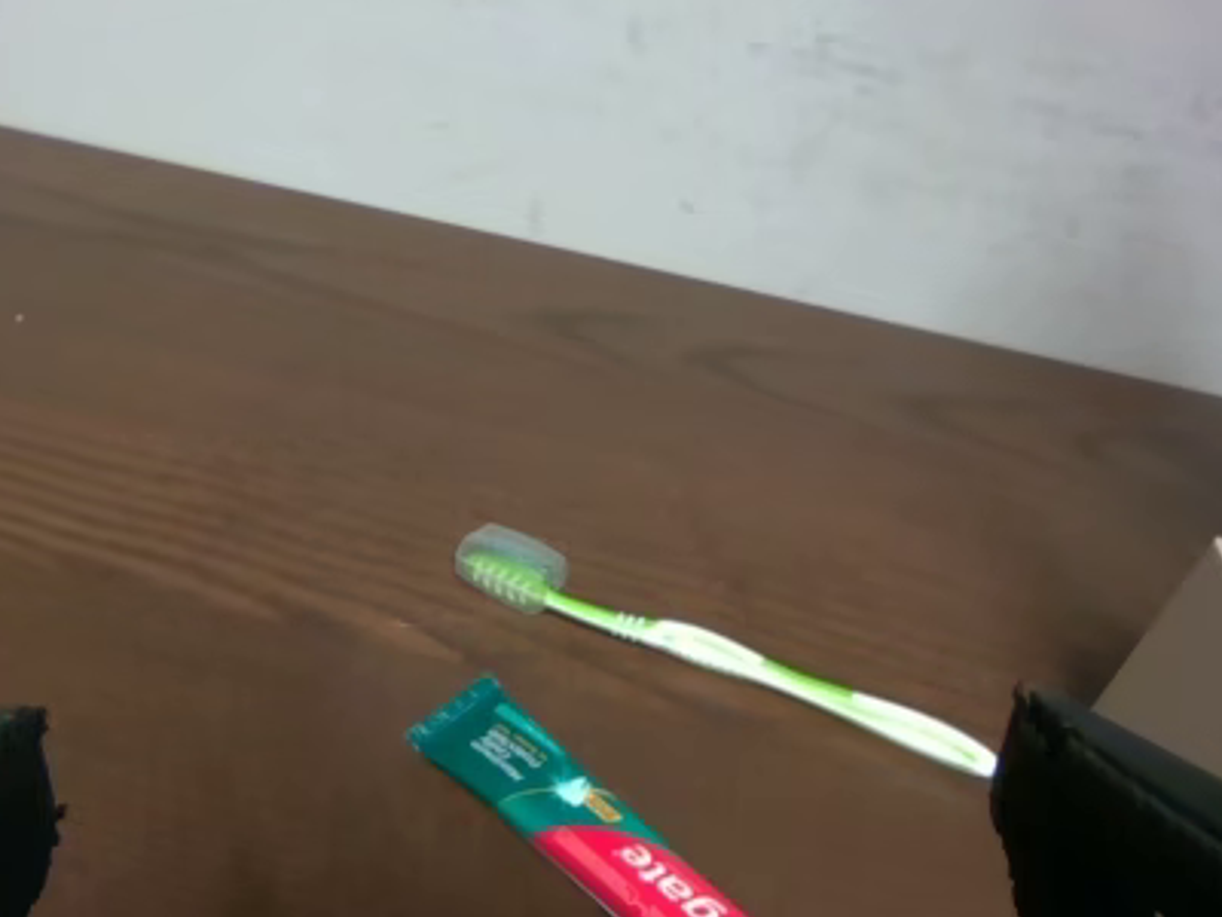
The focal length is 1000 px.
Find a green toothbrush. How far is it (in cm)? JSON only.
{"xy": [508, 563], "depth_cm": 35.5}
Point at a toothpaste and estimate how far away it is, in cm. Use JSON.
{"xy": [481, 738], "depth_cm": 29.1}
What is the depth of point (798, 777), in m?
0.308
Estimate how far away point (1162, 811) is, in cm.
7.2
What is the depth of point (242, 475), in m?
0.388
